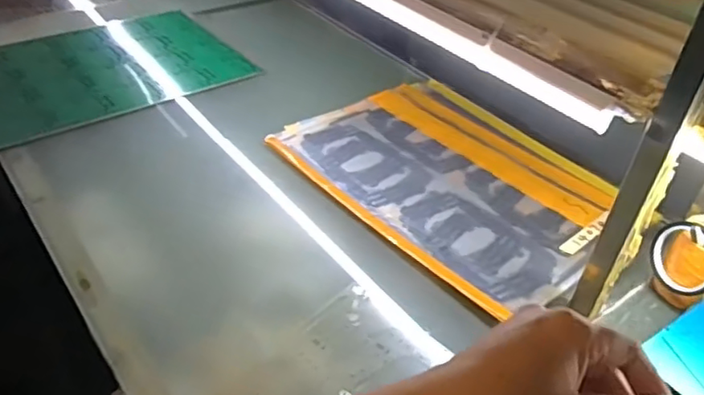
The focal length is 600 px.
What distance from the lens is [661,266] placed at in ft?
2.60

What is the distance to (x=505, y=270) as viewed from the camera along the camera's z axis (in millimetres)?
793

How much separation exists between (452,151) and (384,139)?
118mm

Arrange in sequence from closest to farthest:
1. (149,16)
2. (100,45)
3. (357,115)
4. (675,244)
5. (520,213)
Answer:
(675,244)
(520,213)
(357,115)
(100,45)
(149,16)

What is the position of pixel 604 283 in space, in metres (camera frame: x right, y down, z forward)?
(0.297, 0.101, 0.701)

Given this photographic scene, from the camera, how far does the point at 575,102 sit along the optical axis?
65.4cm

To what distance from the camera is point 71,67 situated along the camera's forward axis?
3.611ft

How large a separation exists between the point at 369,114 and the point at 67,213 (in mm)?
530

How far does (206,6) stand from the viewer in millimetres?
1439

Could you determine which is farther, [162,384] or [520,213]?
[520,213]

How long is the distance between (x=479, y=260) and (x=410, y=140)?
29.1 centimetres

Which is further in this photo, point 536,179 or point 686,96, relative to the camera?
point 536,179

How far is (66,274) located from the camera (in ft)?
2.41

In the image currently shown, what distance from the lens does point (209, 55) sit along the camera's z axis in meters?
1.22

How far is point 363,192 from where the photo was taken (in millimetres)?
912

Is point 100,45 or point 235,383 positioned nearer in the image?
point 235,383

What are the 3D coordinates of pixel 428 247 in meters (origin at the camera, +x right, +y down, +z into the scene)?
(0.105, 0.068, 0.814)

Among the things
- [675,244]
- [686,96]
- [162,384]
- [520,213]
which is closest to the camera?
[686,96]

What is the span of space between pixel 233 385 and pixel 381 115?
1.952 ft

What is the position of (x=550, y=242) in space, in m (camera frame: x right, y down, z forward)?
(0.285, 0.064, 0.855)

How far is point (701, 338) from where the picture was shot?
68.4 centimetres

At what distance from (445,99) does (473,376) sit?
889 mm

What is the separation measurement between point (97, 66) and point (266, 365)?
772mm
